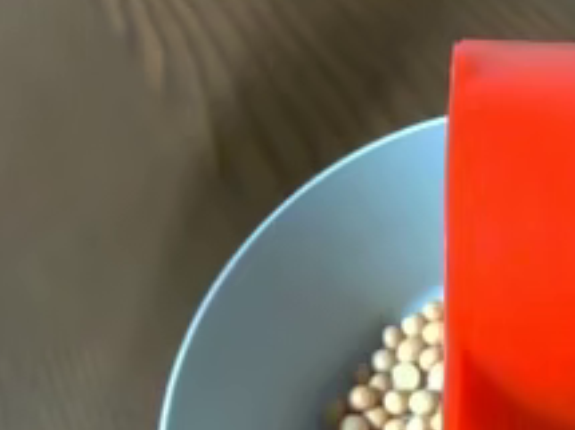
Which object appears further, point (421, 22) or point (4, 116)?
point (4, 116)

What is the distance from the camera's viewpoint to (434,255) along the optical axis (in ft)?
0.681

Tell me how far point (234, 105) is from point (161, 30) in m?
0.087

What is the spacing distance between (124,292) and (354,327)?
0.161 metres

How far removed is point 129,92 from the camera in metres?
0.432

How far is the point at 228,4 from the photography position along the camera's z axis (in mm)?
433

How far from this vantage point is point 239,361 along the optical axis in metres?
0.194

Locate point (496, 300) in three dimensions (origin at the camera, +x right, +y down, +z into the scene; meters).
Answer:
(0.023, 0.009, 0.094)

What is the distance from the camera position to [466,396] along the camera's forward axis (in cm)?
9.4

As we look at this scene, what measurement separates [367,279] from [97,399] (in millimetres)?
154

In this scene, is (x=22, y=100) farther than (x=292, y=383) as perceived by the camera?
Yes

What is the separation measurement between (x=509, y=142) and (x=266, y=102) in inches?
10.89

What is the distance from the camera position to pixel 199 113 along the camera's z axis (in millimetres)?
393

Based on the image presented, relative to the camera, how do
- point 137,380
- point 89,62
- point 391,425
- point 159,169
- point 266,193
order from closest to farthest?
point 391,425
point 137,380
point 266,193
point 159,169
point 89,62

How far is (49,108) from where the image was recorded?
461 millimetres

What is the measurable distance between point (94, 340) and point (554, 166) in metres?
0.270

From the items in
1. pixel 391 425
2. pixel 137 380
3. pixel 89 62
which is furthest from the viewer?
pixel 89 62

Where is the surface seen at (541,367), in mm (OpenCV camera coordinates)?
(28, 17, 93)

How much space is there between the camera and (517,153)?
0.099m

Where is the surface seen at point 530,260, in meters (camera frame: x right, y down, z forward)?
(0.027, 0.005, 0.095)

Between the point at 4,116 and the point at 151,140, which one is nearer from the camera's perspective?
the point at 151,140

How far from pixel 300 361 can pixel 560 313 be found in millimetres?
116

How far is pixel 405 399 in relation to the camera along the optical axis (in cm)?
19.2
